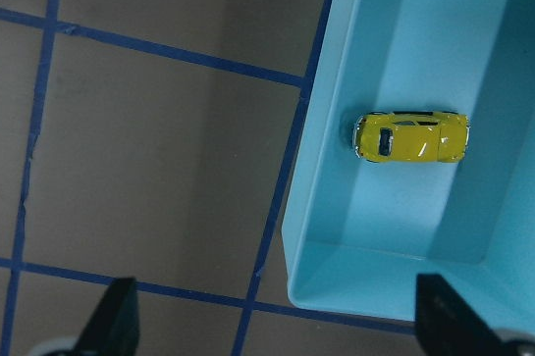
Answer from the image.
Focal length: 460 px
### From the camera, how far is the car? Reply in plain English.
Depth: 409mm.

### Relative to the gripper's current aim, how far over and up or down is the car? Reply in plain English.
The offset is 131mm right and 16mm up.

